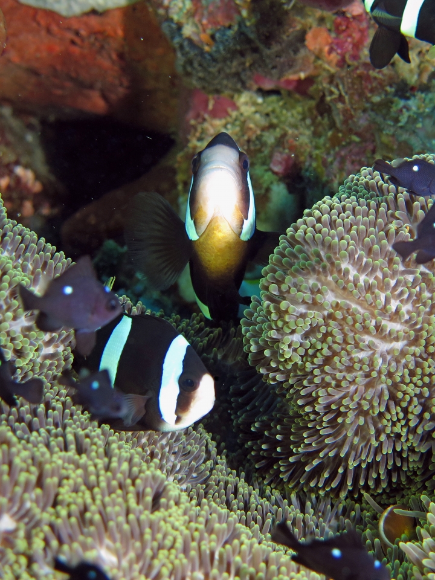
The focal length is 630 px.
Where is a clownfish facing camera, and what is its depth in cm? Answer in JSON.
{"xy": [203, 231], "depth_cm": 23.5}
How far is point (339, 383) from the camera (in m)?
0.20
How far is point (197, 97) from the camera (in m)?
0.31
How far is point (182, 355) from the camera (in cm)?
19.1
